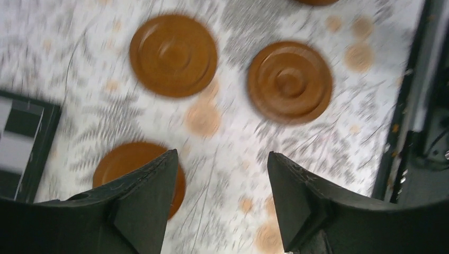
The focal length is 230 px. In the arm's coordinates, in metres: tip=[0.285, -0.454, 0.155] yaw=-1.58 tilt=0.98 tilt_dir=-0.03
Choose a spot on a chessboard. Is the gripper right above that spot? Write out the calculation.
Chessboard: pixel (30, 116)
Where the gripper would land: (219, 155)
Offset right in the image ~ -0.218 m
Offset up in the image ~ 0.044 m
Image right, in the arm's axes = (cos(yaw), sin(yaw)) = (cos(-1.58), sin(-1.58)) = (-0.009, -1.000)
Image up, in the arm's axes = (-sin(yaw), cos(yaw)) = (1.000, -0.009)
Move = offset right * image right + offset up * image up = -0.218 * (-0.009, -1.000) + 0.044 * (1.000, -0.009) = (0.046, 0.218) m
New position = tip + move = (0.285, -0.454) + (0.046, 0.218) = (0.331, -0.236) m
Length of the move = sqrt(0.046**2 + 0.218**2) = 0.223 m
Lined up (within 0.02 m)? 0.223 >= 0.02, so no
